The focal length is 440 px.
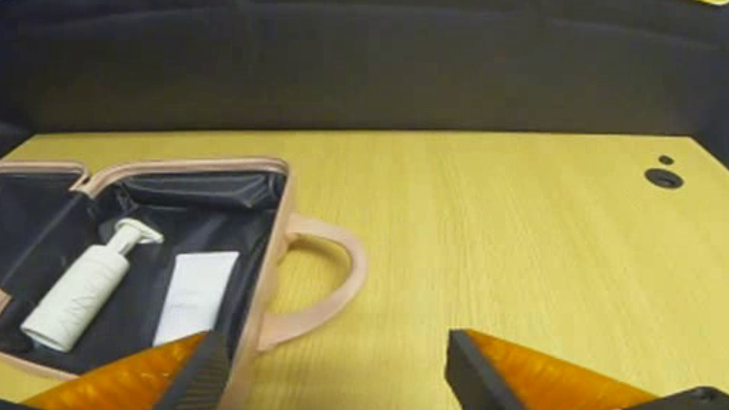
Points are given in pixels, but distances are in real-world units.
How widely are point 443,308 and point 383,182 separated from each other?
20.1 cm

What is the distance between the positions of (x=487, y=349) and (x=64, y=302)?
1.037 feet

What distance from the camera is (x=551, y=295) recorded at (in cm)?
34.6

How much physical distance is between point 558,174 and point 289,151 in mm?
350

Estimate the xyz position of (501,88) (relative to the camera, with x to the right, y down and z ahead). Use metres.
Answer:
(0.191, -0.178, 0.549)

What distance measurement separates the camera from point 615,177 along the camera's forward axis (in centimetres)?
50.4

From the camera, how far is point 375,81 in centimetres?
54.3

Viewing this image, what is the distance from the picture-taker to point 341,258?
388mm

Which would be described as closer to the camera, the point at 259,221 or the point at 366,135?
the point at 259,221

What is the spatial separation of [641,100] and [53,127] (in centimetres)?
97.2

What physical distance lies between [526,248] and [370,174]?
20.5 cm

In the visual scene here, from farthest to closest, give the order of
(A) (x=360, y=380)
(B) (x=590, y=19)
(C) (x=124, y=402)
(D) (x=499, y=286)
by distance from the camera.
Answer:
(B) (x=590, y=19)
(D) (x=499, y=286)
(A) (x=360, y=380)
(C) (x=124, y=402)

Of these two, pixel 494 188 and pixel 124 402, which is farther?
pixel 494 188

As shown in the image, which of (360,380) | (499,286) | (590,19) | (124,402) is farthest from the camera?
(590,19)

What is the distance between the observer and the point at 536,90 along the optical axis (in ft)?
1.801

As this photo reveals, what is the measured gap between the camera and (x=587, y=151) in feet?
1.826

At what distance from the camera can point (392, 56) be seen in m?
0.515

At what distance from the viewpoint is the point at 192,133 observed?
1.954 ft

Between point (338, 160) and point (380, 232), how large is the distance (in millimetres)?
154

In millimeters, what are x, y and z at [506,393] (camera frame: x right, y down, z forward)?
(39, 57, 100)

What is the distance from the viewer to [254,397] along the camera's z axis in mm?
262

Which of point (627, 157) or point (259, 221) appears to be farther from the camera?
point (627, 157)

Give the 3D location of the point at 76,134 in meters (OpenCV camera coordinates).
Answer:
(-0.488, -0.137, 0.603)
